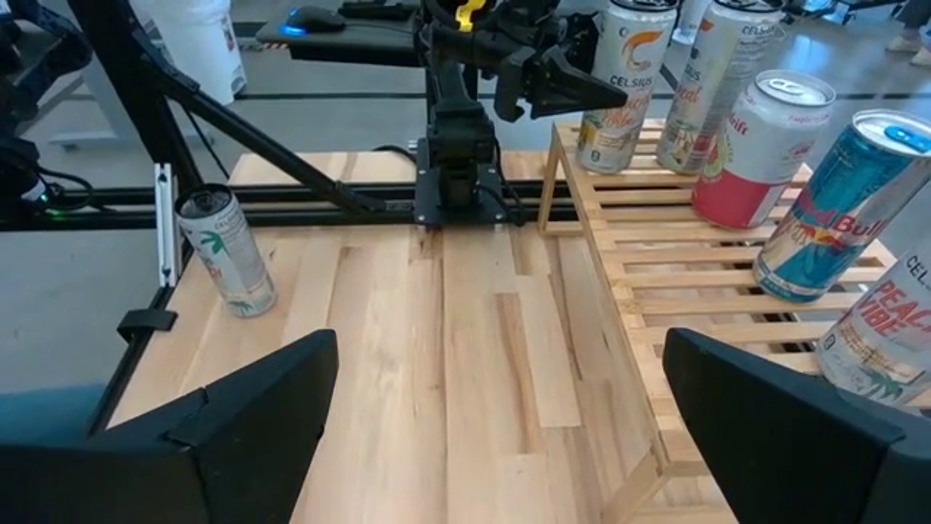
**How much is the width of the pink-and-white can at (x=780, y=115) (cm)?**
Somewhere near 6.3 cm.

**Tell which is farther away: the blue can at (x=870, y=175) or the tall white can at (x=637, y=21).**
Looks like the tall white can.

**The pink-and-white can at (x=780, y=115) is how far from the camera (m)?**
Approximately 0.339 m.

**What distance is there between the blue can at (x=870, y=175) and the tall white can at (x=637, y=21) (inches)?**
7.8 in or so.

